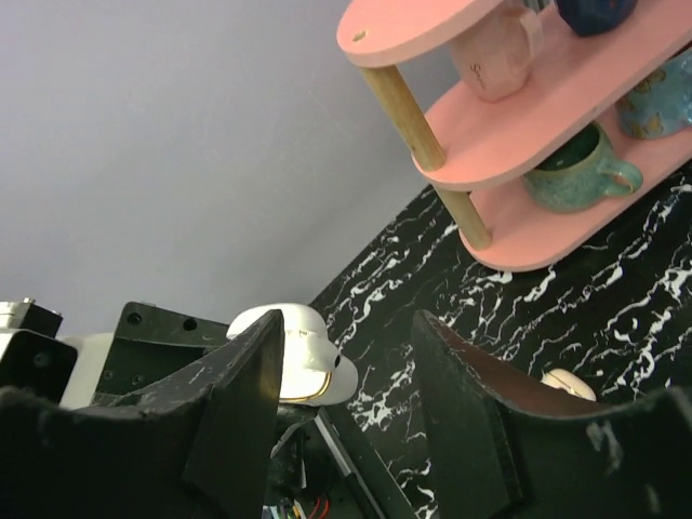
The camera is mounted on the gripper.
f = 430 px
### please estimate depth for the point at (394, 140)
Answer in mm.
719

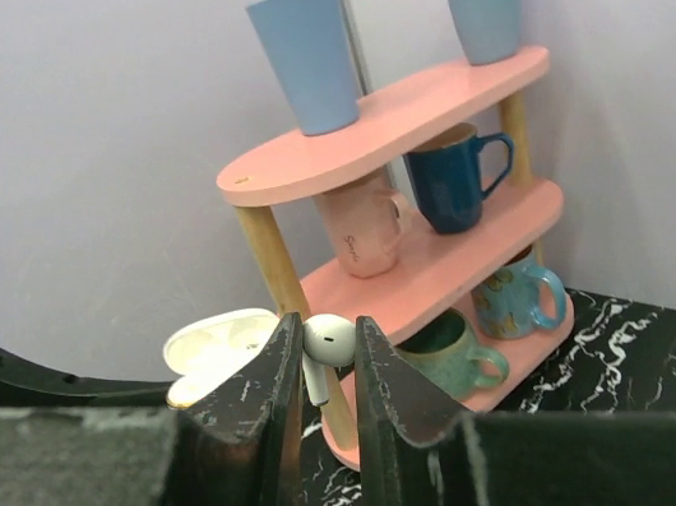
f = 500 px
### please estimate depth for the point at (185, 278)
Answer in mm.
669

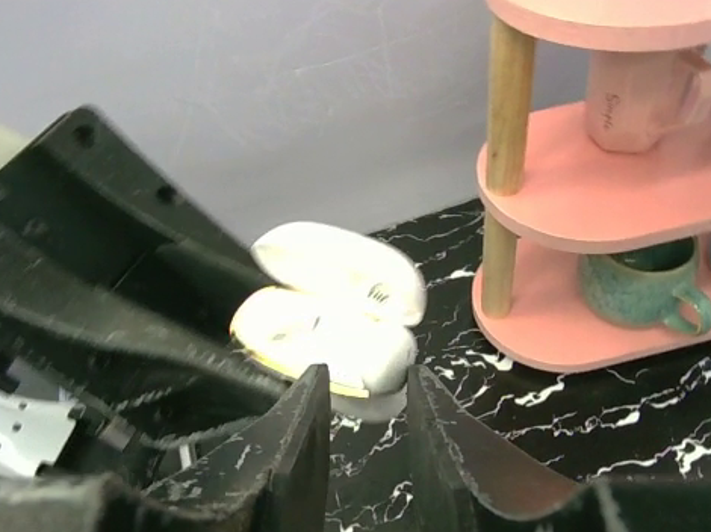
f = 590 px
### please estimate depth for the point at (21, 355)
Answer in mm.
188

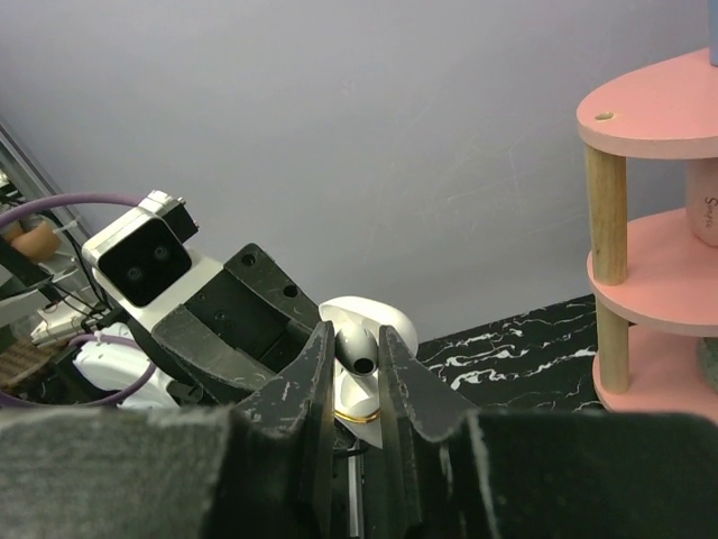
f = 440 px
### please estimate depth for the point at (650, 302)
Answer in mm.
395

